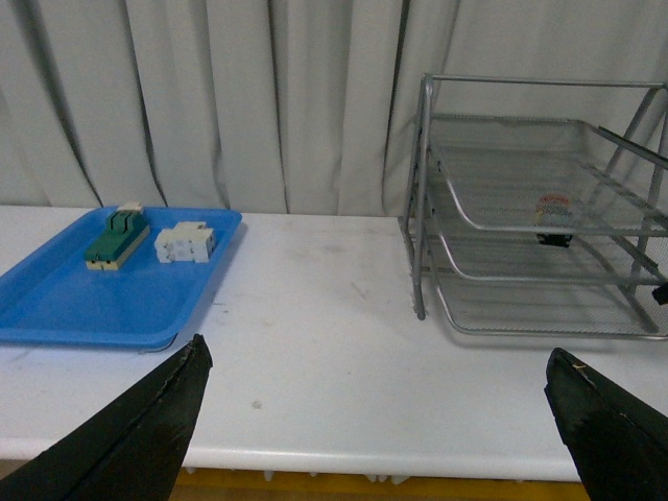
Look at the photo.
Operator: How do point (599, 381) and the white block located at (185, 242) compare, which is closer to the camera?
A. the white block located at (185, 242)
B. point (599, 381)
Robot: B
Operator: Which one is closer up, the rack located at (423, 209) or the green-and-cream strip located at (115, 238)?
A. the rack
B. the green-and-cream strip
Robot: A
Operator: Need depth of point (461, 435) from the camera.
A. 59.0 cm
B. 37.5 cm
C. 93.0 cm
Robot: B
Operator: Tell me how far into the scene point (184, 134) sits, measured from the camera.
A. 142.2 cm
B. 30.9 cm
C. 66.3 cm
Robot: C
